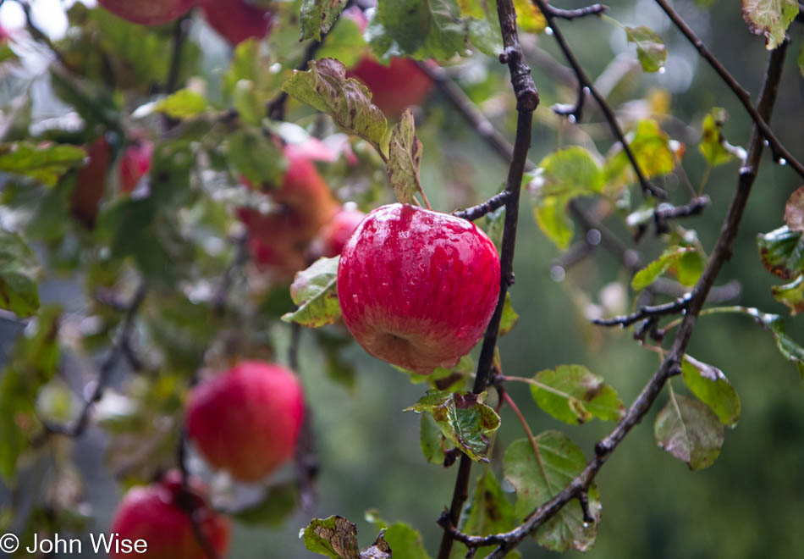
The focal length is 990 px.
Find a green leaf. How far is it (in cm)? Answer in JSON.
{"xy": [549, 484], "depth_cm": 46.8}
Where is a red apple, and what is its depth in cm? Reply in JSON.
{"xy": [417, 285], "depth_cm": 42.5}
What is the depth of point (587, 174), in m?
0.582
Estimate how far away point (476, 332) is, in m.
0.437
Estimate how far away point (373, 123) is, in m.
0.428
